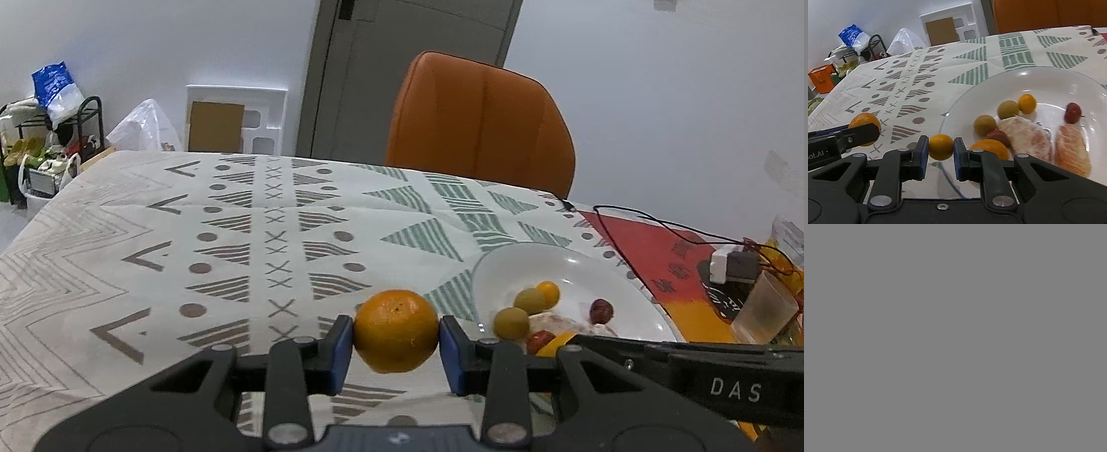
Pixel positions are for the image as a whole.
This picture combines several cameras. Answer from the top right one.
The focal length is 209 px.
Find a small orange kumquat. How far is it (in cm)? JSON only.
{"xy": [941, 147], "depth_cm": 12.9}
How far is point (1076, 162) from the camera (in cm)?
15.7
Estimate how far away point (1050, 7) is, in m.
0.60
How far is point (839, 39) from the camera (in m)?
2.03
